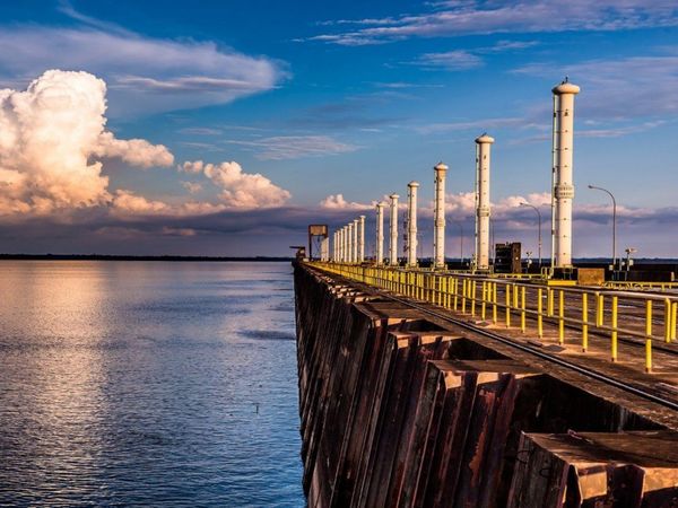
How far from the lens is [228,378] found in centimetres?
4731

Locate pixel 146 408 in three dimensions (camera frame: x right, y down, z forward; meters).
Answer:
(-9.15, 7.32, 38.41)

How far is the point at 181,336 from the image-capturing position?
2827 inches

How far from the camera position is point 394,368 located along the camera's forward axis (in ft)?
41.2

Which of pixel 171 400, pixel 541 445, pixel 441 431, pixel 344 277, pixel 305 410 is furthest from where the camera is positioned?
pixel 344 277

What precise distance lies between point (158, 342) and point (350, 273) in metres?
16.9

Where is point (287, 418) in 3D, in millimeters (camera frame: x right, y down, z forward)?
(-2340, 7483, 36812)

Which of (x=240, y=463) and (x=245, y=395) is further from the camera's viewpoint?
(x=245, y=395)

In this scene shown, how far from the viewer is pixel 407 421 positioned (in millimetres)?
10445

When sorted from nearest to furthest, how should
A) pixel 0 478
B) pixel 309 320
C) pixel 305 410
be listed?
1. pixel 0 478
2. pixel 305 410
3. pixel 309 320

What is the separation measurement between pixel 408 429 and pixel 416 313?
33.4 feet

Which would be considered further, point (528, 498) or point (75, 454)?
point (75, 454)

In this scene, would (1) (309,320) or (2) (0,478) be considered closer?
(2) (0,478)

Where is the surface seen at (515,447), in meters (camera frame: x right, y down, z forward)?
(1.71, 1.87, 7.82)

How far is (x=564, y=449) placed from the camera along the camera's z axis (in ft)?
18.1

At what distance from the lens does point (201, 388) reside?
43.6 metres

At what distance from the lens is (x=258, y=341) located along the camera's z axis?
6719 centimetres

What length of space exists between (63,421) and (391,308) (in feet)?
66.0

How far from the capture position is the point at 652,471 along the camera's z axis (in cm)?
512

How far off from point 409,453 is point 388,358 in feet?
10.4

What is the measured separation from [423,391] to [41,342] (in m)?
62.4

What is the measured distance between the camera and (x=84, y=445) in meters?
31.1

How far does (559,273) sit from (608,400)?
4102 centimetres
